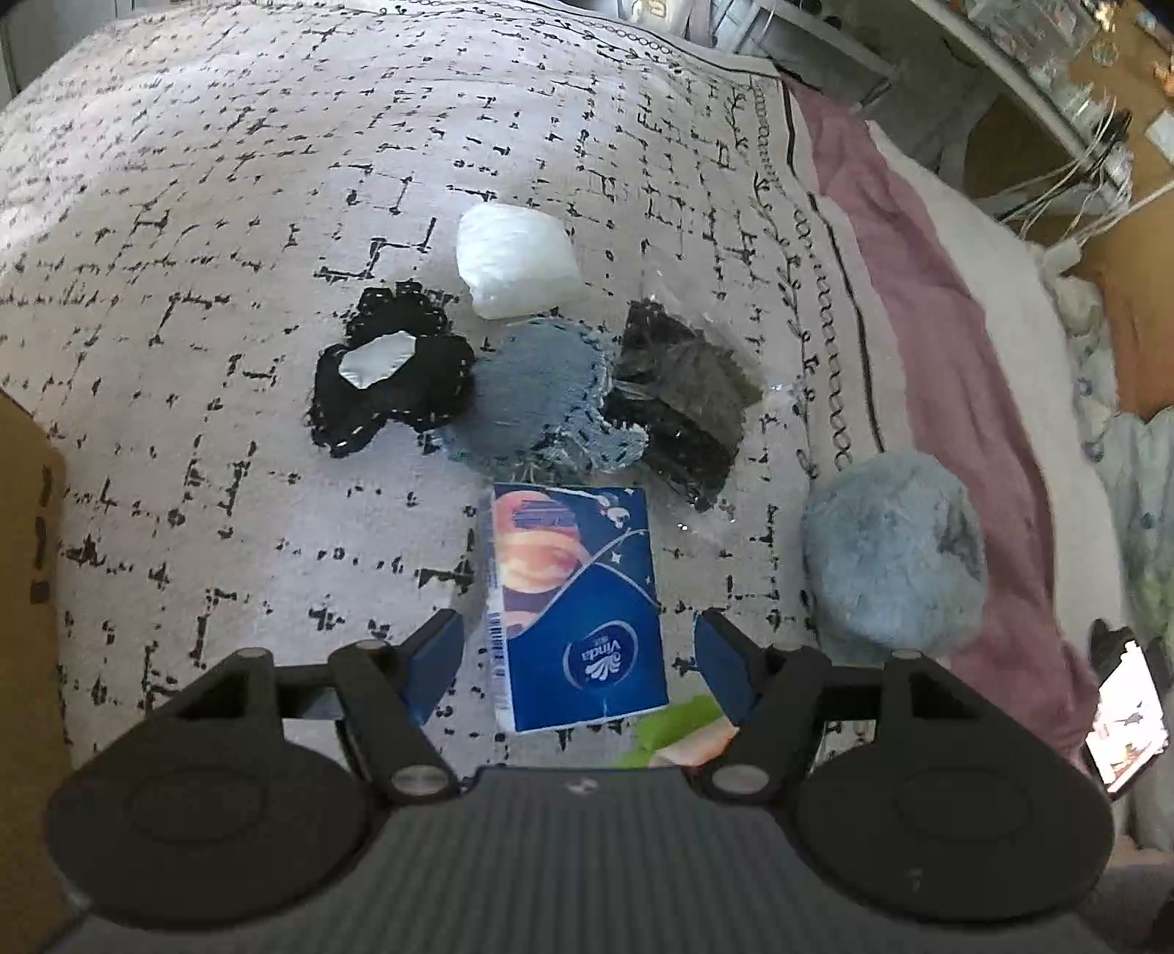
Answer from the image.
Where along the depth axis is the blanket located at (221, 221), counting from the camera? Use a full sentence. From where the picture was taken, the blanket is about 7.4 inches away.
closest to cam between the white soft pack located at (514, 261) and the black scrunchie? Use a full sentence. Between the white soft pack located at (514, 261) and the black scrunchie, the one more in the foreground is the black scrunchie.
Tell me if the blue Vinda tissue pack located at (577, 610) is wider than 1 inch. Yes
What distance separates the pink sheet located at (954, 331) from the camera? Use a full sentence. The distance between the lens and the pink sheet is 11.7 inches.
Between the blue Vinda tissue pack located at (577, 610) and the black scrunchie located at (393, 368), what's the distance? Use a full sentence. Taking depth into account, the blue Vinda tissue pack located at (577, 610) and the black scrunchie are 3.6 inches apart.
